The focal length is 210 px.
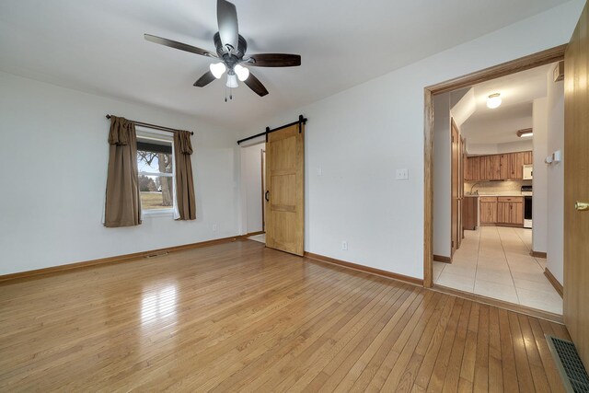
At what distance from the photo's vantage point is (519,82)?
289 centimetres

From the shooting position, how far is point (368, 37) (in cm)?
201

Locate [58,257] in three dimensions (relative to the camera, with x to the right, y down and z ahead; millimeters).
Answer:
(-3303, 850, 2967)

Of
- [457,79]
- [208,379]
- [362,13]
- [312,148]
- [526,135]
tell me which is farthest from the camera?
[526,135]

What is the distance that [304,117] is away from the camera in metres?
3.55

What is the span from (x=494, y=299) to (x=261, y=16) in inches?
131

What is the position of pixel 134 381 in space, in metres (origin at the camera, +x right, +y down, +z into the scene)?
(-0.91, 1.05, 1.21)

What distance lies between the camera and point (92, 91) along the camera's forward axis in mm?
3105

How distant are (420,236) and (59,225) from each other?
4.75 meters

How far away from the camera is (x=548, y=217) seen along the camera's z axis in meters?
2.55

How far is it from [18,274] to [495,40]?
19.4ft

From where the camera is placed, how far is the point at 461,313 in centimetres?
183

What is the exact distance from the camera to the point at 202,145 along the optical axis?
14.5ft

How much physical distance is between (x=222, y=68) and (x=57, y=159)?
9.57 feet

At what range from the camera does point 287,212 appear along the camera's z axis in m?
3.82

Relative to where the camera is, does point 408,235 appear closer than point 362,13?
No

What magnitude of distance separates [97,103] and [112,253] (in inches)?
92.0

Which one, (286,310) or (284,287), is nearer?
(286,310)

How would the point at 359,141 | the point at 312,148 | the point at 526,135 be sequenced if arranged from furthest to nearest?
the point at 526,135
the point at 312,148
the point at 359,141

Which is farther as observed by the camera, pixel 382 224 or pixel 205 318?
pixel 382 224

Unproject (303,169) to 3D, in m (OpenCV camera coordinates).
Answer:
(0.15, -0.44, 3.53)

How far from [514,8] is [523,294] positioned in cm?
257

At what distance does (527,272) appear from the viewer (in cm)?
265
